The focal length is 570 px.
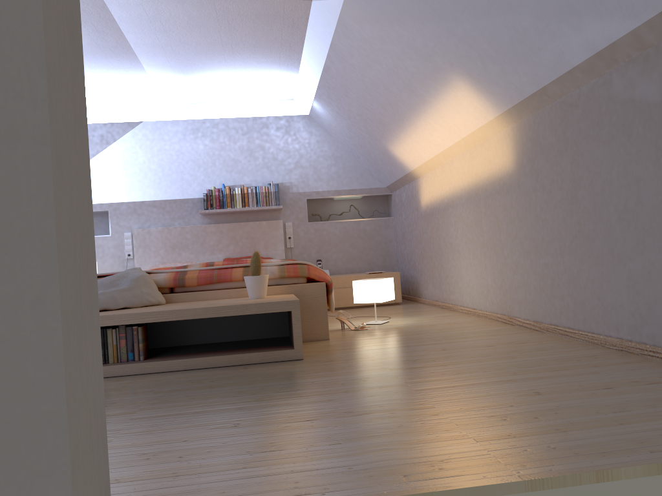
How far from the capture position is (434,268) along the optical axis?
17.4ft

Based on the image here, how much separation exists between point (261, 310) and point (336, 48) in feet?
8.30

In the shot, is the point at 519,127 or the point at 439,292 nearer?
the point at 519,127

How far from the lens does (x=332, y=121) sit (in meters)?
6.20

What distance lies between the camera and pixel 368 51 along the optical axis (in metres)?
4.15

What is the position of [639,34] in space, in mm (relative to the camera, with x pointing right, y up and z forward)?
(1205, 836, 2243)

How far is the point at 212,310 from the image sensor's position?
2.87 m

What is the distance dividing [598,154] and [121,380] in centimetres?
245

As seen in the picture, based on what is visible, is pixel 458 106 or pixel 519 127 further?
pixel 458 106

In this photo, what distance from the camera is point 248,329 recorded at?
3427 millimetres

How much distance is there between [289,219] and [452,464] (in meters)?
5.39

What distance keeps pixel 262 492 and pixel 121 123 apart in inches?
234

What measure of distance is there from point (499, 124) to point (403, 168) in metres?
2.13

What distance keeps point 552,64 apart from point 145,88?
4.33m

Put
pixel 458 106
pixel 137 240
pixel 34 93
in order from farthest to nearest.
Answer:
pixel 137 240 > pixel 458 106 > pixel 34 93

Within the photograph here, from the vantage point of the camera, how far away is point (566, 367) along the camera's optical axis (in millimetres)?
2277

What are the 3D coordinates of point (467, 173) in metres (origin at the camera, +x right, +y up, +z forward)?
(1.02, 0.56, 4.29)

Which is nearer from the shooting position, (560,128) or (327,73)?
(560,128)

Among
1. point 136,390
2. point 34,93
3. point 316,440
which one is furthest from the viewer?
point 136,390

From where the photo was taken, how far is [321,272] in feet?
12.2

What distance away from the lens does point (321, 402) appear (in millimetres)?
2004

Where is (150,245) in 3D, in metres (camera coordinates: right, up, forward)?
(-1.98, 0.03, 6.31)

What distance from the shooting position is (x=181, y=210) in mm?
6458
